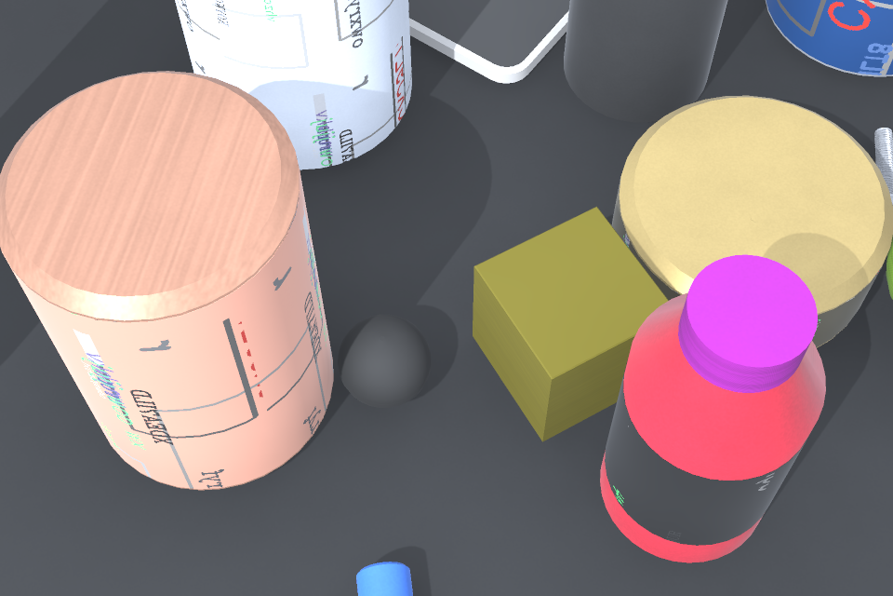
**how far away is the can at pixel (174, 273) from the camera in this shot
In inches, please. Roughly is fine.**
12 inches.

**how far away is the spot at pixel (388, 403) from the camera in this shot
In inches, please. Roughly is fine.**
15 inches.

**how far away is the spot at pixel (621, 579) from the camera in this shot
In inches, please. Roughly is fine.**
15 inches.

